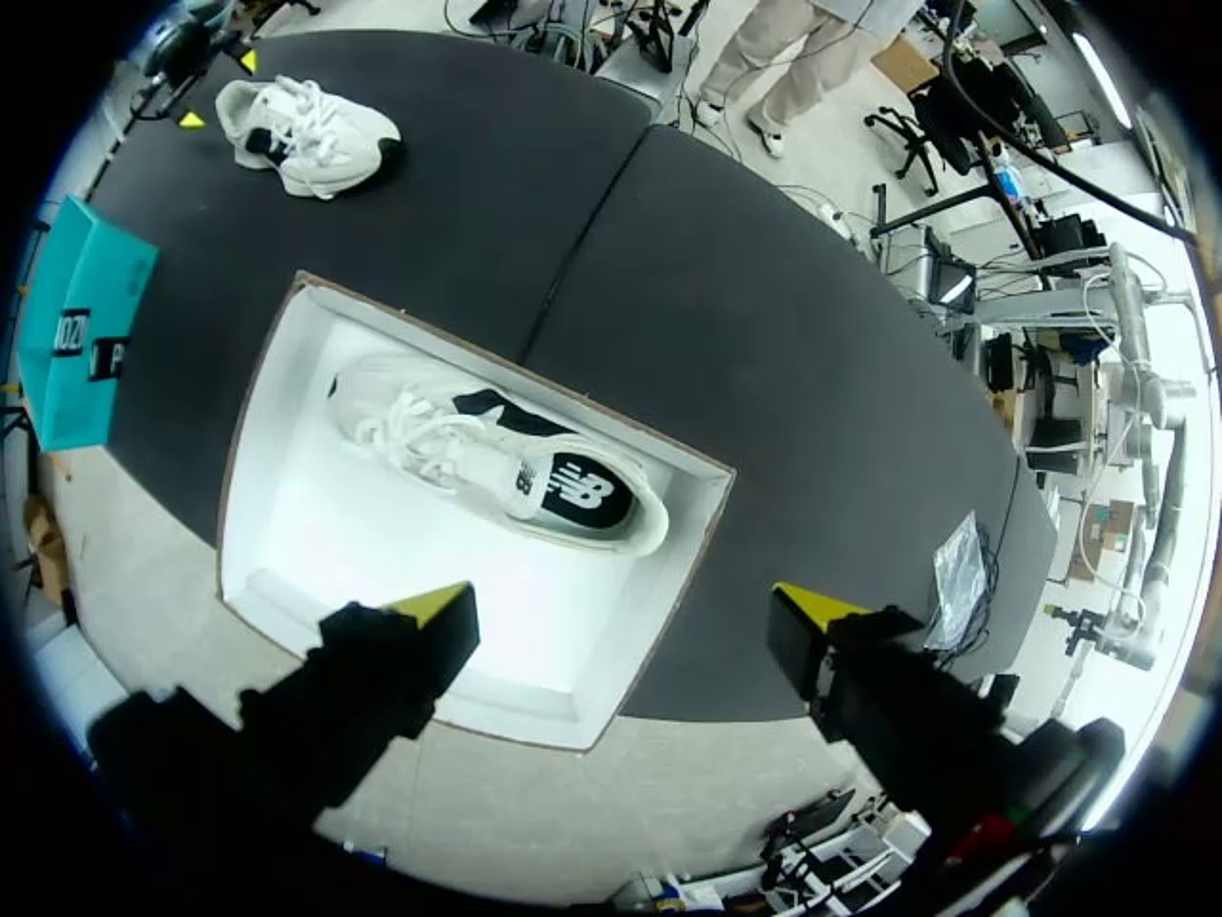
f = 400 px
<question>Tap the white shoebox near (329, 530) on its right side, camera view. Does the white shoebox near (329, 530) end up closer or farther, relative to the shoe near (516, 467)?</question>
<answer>farther</answer>
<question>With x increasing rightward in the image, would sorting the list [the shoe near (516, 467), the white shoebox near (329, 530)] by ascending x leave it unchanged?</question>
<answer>no</answer>
